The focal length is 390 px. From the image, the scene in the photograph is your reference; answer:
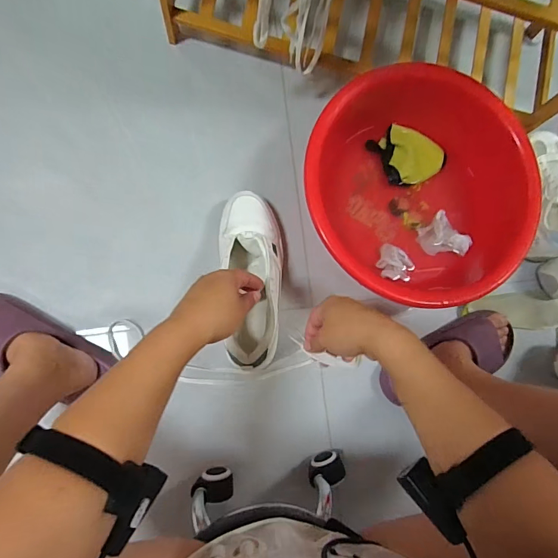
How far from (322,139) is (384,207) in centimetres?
18.4

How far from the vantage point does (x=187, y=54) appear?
0.78 m

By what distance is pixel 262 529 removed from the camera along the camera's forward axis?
0.38 m

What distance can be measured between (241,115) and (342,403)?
563 millimetres

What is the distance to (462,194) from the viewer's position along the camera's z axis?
71.6 centimetres

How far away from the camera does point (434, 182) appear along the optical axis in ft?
2.46

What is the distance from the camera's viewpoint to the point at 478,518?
279mm

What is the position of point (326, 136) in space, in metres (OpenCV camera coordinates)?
(0.076, -0.222, 0.624)

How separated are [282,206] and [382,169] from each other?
0.19 m

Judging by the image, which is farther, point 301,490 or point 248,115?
point 248,115

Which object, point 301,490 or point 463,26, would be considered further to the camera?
point 463,26

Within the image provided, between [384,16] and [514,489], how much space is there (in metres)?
0.84

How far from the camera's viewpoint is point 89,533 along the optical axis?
0.819 feet

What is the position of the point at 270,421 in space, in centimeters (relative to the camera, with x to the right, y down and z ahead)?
(-1.3, 25.1, 66.7)

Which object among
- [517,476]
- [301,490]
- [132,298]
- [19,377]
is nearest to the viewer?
[517,476]

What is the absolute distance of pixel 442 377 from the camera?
0.32m

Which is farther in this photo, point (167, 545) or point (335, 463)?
point (335, 463)

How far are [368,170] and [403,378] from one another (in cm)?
48.2

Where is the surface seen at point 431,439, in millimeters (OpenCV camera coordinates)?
(131, 137, 316)

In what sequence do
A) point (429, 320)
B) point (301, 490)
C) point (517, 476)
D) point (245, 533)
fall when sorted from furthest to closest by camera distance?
point (429, 320), point (301, 490), point (245, 533), point (517, 476)

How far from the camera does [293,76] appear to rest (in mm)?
747

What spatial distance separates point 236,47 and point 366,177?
33.6cm

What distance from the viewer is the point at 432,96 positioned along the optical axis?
70.1cm
